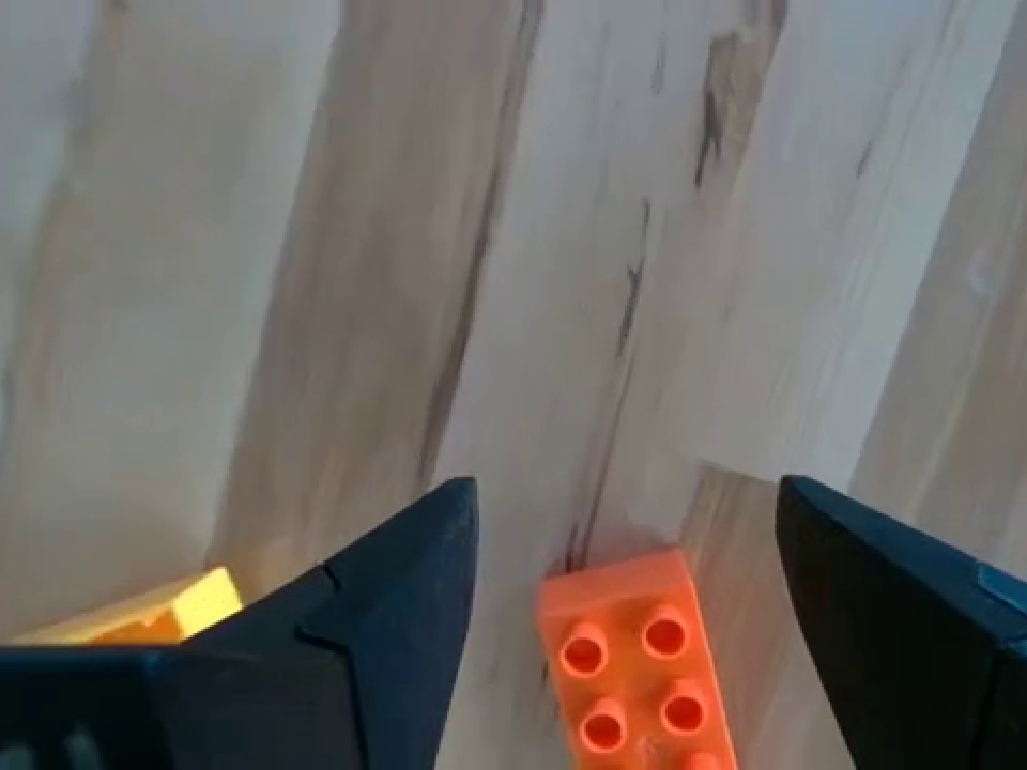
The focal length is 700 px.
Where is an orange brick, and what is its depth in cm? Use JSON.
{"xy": [636, 664], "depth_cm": 12.8}
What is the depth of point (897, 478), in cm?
15.0
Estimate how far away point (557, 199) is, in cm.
14.4
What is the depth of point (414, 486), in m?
0.152
